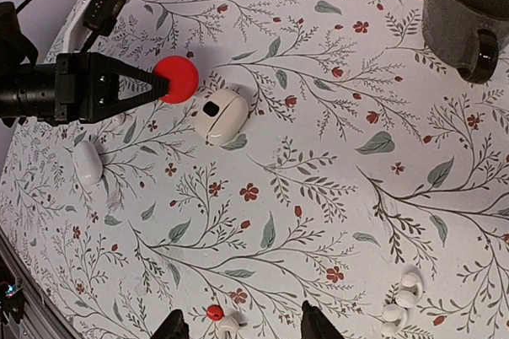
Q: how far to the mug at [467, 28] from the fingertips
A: The fingertips are 23.5 centimeters from the mug at [467, 28].
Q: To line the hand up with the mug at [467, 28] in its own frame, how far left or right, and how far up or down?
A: The in-plane displacement from the gripper axis to the mug at [467, 28] amounts to 16.6 centimeters right and 12.2 centimeters up.
